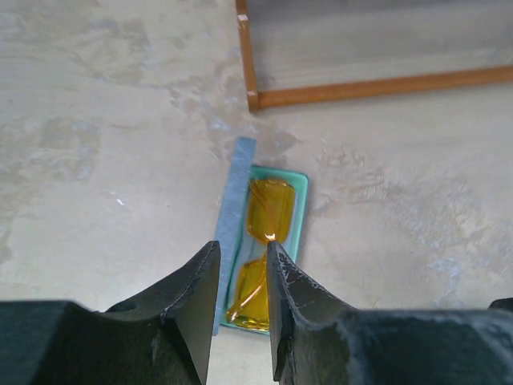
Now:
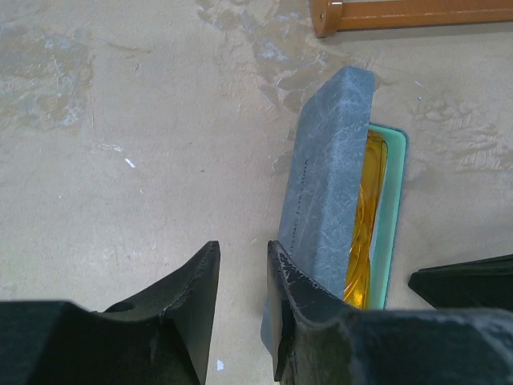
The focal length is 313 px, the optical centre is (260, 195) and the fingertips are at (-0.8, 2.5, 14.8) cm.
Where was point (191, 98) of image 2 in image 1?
[163, 157]
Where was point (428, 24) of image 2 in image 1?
[324, 101]
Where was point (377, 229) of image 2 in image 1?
[288, 247]
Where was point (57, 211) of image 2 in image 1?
[70, 235]
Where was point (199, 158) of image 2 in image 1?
[166, 197]
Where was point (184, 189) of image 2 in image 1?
[155, 219]
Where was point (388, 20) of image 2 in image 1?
[294, 99]
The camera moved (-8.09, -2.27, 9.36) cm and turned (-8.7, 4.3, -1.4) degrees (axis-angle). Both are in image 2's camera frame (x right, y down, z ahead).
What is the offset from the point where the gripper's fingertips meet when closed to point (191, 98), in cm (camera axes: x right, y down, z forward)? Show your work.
Same point in image 1: (163, 157)
Lens distortion: small
Without the rotation = (163, 157) rotated by (8.7, -4.3, 1.4) degrees = (135, 103)
Shift in x = 135 - 191 = -56 px
Pixels from centre = 135 - 260 = -125 px
Depth = (focal length * move right - pixels from centre * move ahead) / shift = (313 * (-8.09) - (-125) * 9.36) / (-56) = (-2532.17 - (-1170)) / (-56) = -1362.17 / (-56) = 24.3 cm
Right of the camera = (x - centre x) * depth / focal length = (191 - 260) * 24.3 / 313 = -5.4 cm
Down from the camera = (y - centre y) * depth / focal length = (98 - 195) * 24.3 / 313 = -7.5 cm
Offset = (right, down, depth) - fingertips = (-5.4, -7.5, 24.3) - (-0.8, 2.5, 14.8) = (-4.6, -10.0, 9.5) cm
Between the fingers? no
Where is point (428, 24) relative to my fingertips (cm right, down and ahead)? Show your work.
Same point in image 1: (324, 101)
Lens distortion: small
Without the rotation = (324, 101) rotated by (8.7, -4.3, 1.4) degrees = (306, 49)
Shift in x = 306 - 428 = -122 px
Pixels from centre = 306 - 260 = 46 px
Depth = (focal length * move right - pixels from centre * move ahead) / shift = (313 * (-8.09) - 46 * 9.36) / (-122) = (-2532.17 - 430.56) / (-122) = -2962.73 / (-122) = 24.3 cm
Right of the camera ≈ 13.2 cm
Down from the camera ≈ -13.5 cm
Offset = (right, down, depth) - fingertips = (13.2, -13.5, 24.3) - (-0.8, 2.5, 14.8) = (14.0, -16.0, 9.5) cm
Between the fingers? no
